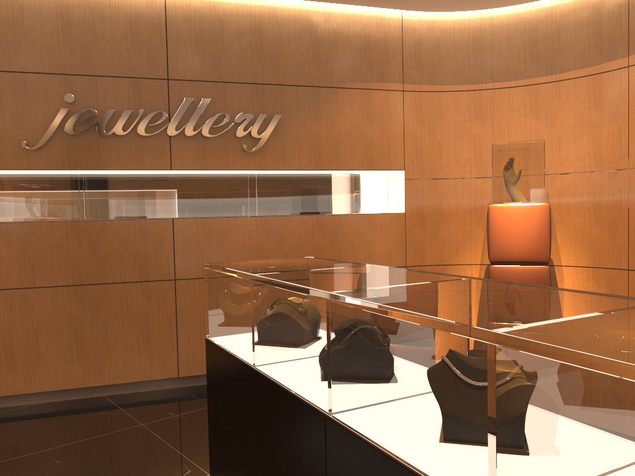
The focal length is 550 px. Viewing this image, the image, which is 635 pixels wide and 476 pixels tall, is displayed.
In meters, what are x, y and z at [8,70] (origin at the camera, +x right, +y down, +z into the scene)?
(-2.35, -1.27, 4.19)

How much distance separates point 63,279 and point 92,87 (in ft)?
5.05

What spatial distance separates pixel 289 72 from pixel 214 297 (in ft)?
9.30

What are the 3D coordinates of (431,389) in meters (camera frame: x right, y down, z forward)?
(0.25, 0.34, 1.23)

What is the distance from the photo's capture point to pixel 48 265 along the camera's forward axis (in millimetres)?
4320

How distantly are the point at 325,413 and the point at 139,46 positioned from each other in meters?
3.79

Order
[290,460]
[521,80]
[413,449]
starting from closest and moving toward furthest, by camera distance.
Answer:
1. [413,449]
2. [290,460]
3. [521,80]

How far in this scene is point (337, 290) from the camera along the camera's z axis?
167cm

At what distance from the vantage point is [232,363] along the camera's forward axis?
2.40 meters

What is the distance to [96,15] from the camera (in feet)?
14.3

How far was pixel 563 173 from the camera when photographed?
495 cm

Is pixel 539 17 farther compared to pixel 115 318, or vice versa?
pixel 539 17

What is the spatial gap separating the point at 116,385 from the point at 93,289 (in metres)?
0.83

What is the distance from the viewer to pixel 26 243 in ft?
14.0

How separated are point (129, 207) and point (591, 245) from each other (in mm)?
3954

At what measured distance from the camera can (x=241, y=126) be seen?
4.68 m

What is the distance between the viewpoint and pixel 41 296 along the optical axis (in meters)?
4.32

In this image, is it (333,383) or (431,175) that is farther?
(431,175)

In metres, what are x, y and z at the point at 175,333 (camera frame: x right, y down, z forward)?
(-1.20, 0.80, 4.63)

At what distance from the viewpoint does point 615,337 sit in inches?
38.9

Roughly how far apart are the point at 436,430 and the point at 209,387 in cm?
175

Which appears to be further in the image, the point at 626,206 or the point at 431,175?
the point at 431,175

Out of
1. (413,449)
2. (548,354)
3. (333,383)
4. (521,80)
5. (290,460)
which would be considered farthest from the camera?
(521,80)
